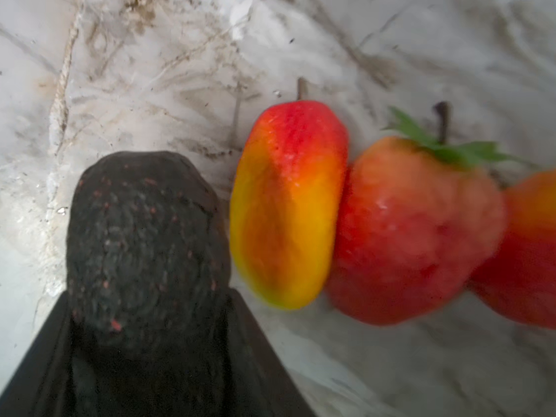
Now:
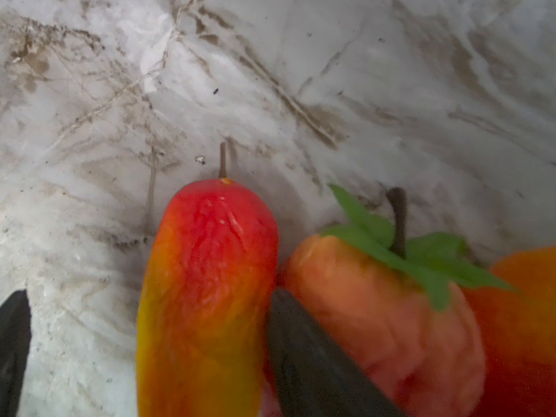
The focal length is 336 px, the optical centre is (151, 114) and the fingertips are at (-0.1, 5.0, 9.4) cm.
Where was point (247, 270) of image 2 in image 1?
[328, 155]
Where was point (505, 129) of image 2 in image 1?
[534, 81]
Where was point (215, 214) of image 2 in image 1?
[303, 117]
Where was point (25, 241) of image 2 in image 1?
[133, 148]
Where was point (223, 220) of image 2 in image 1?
[310, 120]
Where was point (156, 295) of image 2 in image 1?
[253, 175]
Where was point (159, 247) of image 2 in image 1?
[253, 145]
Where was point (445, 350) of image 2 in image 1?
[474, 206]
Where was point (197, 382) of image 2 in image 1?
[290, 226]
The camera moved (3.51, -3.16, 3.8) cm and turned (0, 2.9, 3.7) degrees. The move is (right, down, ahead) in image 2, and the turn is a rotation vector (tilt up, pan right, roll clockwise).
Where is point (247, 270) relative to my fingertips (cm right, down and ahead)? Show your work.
In image 1: (328, 155)
Lens distortion: small
Without the rotation = (328, 155) rotated by (0, -2.9, -3.7) degrees = (309, 143)
Shift in y = 143 − 270 = -127 px
Pixels from centre = 143 − 114 = 29 px
Depth = (focal length × move down − pixels from centre × move ahead) ÷ shift = (336 × (-3.16) − 29 × 3.8) ÷ (-127) = (-1061.76 − 110.2) ÷ (-127) = -1171.96 ÷ (-127) = 9.2 cm
Right of the camera ≈ 2.7 cm
Down from the camera ≈ 4.0 cm
Offset = (right, down, depth) − fingertips = (2.7, 4.0, 9.2) − (-0.1, 5.0, 9.4) = (2.8, -1.0, -0.2) cm
Between the fingers? maybe
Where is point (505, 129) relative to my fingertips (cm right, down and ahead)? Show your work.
In image 1: (534, 81)
Lens distortion: small
Without the rotation = (534, 81) rotated by (0, -2.9, -3.7) degrees = (494, 60)
Shift in y = 60 − 129 = -69 px
Pixels from centre = 60 − 114 = -54 px
Depth = (focal length × move down − pixels from centre × move ahead) ÷ shift = (336 × (-3.16) − (-54) × 3.8) ÷ (-69) = (-1061.76 − (-205.2)) ÷ (-69) = -856.56 ÷ (-69) = 12.4 cm
Right of the camera = (x − centre x) × depth ÷ focal length = (505 − 151) × 12.4 ÷ 336 = 13.1 cm
Down from the camera = (y − centre y) × depth ÷ focal length = (129 − 114) × 12.4 ÷ 336 = 0.6 cm
Offset = (right, down, depth) − fingertips = (13.1, 0.6, 12.4) − (-0.1, 5.0, 9.4) = (13.2, -4.4, 3.0) cm
Between the fingers? no
